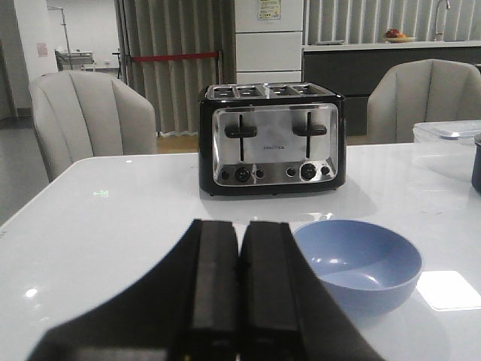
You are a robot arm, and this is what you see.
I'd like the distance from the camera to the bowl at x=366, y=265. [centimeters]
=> 43.2 cm
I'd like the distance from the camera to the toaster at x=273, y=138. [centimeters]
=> 62.5 cm
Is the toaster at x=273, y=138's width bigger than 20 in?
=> No
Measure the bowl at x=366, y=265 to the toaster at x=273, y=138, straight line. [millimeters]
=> 267 mm
